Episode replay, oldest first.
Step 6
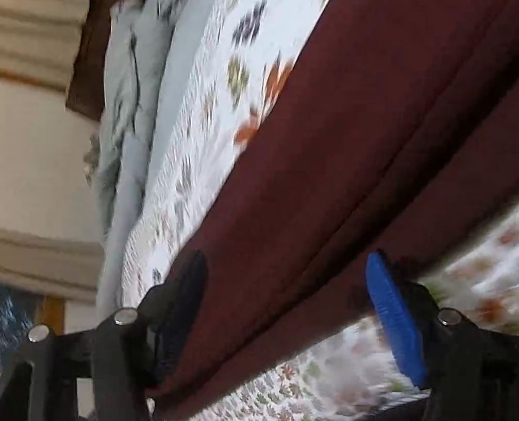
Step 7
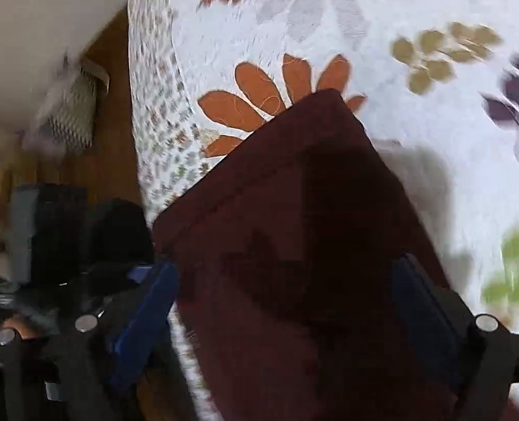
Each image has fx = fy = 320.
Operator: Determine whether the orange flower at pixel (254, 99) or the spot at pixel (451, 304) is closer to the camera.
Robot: The spot at pixel (451, 304) is closer.
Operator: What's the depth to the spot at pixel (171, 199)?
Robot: Maybe 32 cm.
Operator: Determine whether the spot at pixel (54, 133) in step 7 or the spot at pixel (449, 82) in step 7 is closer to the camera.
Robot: That would be the spot at pixel (449, 82) in step 7.
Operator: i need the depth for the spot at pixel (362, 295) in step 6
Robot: Depth: 16 cm.
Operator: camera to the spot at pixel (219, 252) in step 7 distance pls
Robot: Close to 26 cm.
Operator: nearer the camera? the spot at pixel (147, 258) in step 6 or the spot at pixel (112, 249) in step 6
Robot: the spot at pixel (147, 258) in step 6
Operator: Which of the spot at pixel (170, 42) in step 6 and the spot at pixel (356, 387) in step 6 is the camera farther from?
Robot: Farther: the spot at pixel (170, 42) in step 6
